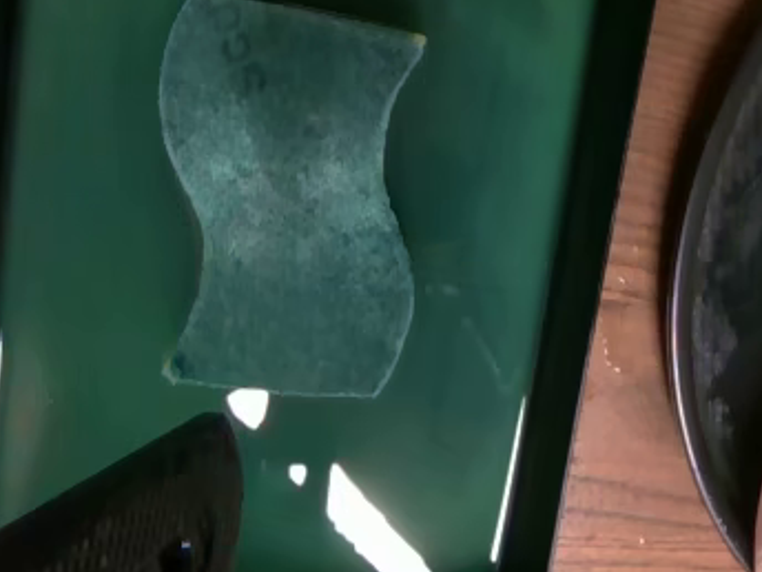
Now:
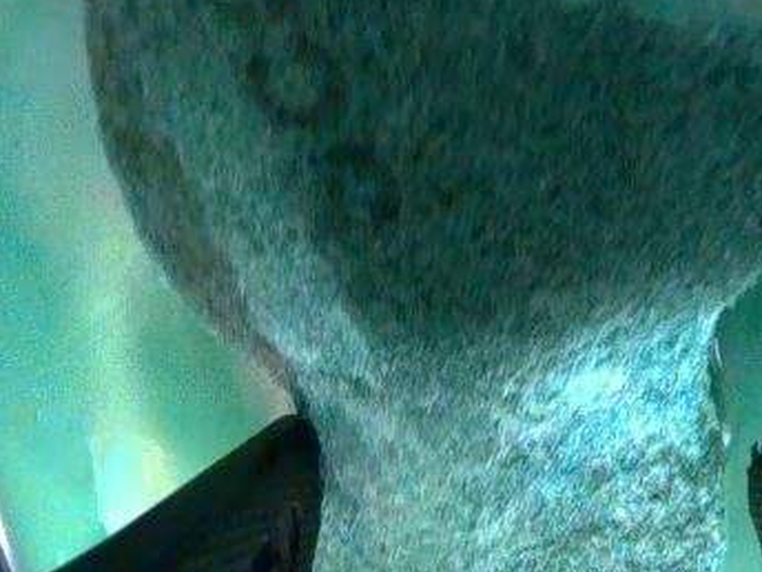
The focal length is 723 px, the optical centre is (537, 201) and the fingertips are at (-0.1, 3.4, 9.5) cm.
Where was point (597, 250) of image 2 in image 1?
[328, 99]
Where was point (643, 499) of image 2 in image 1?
[368, 253]
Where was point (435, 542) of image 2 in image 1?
[276, 256]
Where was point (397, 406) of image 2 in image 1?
[263, 171]
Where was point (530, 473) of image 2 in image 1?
[316, 221]
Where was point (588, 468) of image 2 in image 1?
[341, 232]
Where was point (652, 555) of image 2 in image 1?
[372, 287]
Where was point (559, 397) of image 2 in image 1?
[323, 177]
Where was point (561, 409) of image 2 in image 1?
[324, 184]
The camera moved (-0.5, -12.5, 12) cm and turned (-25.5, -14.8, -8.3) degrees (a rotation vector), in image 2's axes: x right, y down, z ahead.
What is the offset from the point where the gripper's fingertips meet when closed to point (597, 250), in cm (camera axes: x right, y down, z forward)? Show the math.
Match in image 1: (328, 99)
Lens distortion: small
With the camera's turn undone = (328, 99) rotated by (25.5, 14.8, 8.3) degrees = (547, -287)
Shift in y = -287 - 250 = -537 px
Pixels from centre = -287 - 201 = -488 px
Depth = (focal length * move down - pixels from centre * move ahead) / shift = (723 * (-12.5) - (-488) * 12) / (-537) = (-9037.5 - (-5856)) / (-537) = -3181.5 / (-537) = 5.9 cm
Right of the camera = (x - centre x) * depth / focal length = (597 - 537) * 5.9 / 723 = 0.5 cm
Down from the camera = (y - centre y) * depth / focal length = (250 - 201) * 5.9 / 723 = 0.4 cm
Offset = (right, down, depth) - fingertips = (0.5, 0.4, 5.9) - (-0.1, 3.4, 9.5) = (0.6, -3.0, -3.6) cm
Is that point where the fingertips would close? no
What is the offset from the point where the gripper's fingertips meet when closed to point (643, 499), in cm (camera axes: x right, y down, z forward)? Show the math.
Match in image 1: (368, 253)
Lens distortion: small
With the camera's turn undone = (368, 253) rotated by (25.5, 14.8, 8.3) degrees = (573, -93)
Shift in y = -93 - 499 = -592 px
Pixels from centre = -93 - 201 = -294 px
Depth = (focal length * move down - pixels from centre * move ahead) / shift = (723 * (-12.5) - (-294) * 12) / (-592) = (-9037.5 - (-3528)) / (-592) = -5509.5 / (-592) = 9.3 cm
Right of the camera = (x - centre x) * depth / focal length = (643 - 537) * 9.3 / 723 = 1.4 cm
Down from the camera = (y - centre y) * depth / focal length = (499 - 201) * 9.3 / 723 = 3.8 cm
Offset = (right, down, depth) - fingertips = (1.4, 3.8, 9.3) - (-0.1, 3.4, 9.5) = (1.5, 0.4, -0.2) cm
Is that point where the fingertips would close? yes
